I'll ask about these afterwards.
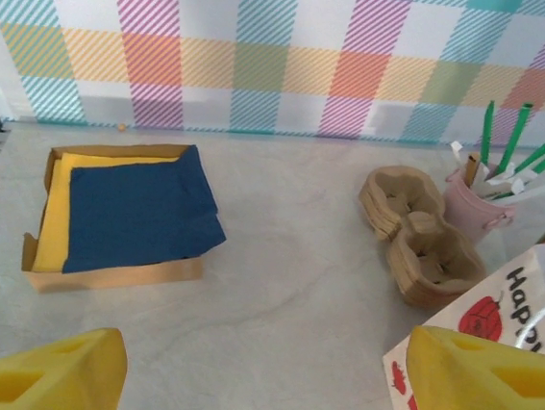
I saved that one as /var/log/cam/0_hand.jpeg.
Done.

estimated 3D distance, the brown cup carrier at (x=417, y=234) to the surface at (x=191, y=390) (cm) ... 35
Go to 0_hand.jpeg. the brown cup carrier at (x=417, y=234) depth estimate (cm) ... 52
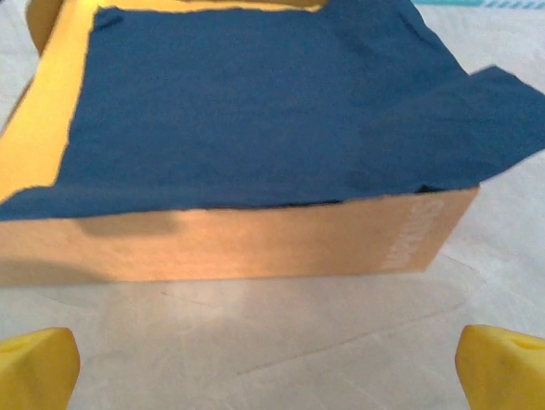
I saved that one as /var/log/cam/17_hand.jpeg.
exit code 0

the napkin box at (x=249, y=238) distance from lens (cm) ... 14
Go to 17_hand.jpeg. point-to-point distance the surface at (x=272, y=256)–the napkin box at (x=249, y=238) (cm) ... 2
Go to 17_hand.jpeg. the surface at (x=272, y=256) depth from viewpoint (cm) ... 15
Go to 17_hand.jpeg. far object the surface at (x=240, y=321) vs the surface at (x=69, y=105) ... surface at (x=69, y=105)
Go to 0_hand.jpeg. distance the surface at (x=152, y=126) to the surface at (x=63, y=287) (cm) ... 35
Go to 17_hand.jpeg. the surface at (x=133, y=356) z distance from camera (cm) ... 15
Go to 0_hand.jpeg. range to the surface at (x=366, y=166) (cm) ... 70
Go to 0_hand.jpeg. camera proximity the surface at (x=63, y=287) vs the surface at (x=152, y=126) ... surface at (x=63, y=287)
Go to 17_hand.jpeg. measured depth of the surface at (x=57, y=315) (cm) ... 16
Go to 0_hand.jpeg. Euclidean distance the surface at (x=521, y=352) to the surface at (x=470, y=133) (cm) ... 83
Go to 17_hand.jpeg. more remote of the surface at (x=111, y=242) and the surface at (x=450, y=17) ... surface at (x=450, y=17)
